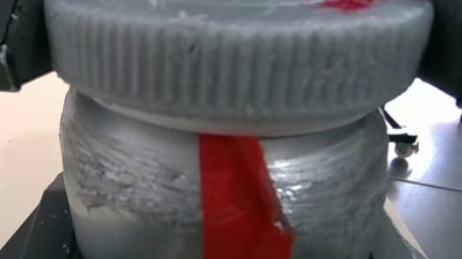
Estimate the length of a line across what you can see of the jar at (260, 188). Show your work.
Physical size ≈ 4.3 cm
Opposite edges: (66, 188), (385, 188)
Apparent size = 385 - 66 = 319 px
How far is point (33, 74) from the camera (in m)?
0.062
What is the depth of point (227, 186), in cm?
5.4
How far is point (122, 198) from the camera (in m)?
0.057
